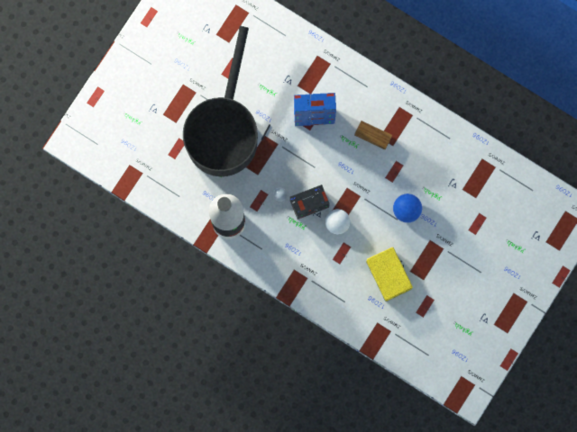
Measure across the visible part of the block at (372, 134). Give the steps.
True size ≈ 7.6 cm
Edge pixels: (358, 128), (388, 142)
Size in the image = √((388 - 358)² + (142 - 128)²) = 33 px
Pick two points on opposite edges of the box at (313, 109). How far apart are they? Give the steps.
True size ≈ 9.2 cm
Edge pixels: (294, 110), (336, 108)
Size in the image = √((336 - 294)² + (110 - 108)²) = 42 px
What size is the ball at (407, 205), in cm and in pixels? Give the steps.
True size ≈ 6.5 cm
Edge pixels: (407, 193), (407, 222)
Size in the image = 222 - 193 = 29 px
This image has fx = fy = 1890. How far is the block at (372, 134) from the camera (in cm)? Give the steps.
Distance = focal length · true size / size in the image = 1890 · 7.6 / 33 = 435.3 cm
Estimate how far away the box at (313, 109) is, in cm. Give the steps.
Distance = focal length · true size / size in the image = 1890 · 9.2 / 42 = 414.0 cm
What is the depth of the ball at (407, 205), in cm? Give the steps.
Distance = focal length · true size / size in the image = 1890 · 6.5 / 29 = 423.6 cm
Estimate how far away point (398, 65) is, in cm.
510.6
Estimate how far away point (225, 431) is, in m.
4.971
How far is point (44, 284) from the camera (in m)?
5.027
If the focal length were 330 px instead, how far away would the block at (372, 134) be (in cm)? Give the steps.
Distance = focal length · true size / size in the image = 330 · 7.6 / 33 = 76.0 cm
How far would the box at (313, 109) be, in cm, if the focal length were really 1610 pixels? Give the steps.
Distance = focal length · true size / size in the image = 1610 · 9.2 / 42 = 352.7 cm
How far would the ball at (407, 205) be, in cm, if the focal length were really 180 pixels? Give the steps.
Distance = focal length · true size / size in the image = 180 · 6.5 / 29 = 40.3 cm
